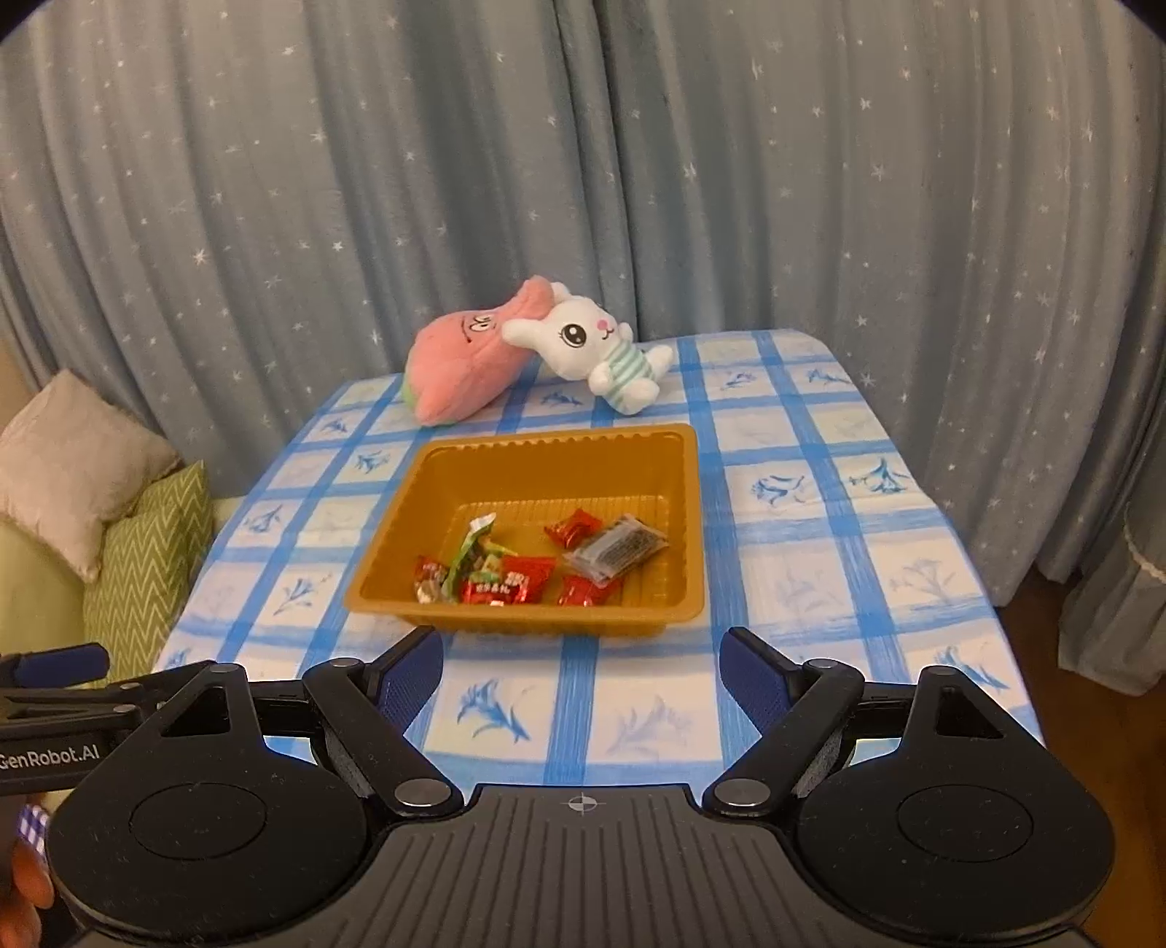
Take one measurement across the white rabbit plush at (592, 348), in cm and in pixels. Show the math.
True size ~ 15.4 cm
Edges: (543, 318), (659, 389)
Size in pixels = sqrt((659 - 543)**2 + (389 - 318)**2) = 136 px
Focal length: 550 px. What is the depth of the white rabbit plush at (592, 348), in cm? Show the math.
Depth = focal length * true size / size in pixels = 550 * 15.4 / 136 = 62.3 cm
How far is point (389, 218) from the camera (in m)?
0.743
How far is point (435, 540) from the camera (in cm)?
51.2
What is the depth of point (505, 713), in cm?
37.3
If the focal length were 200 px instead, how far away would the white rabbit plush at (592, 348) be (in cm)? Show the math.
Depth = focal length * true size / size in pixels = 200 * 15.4 / 136 = 22.6 cm
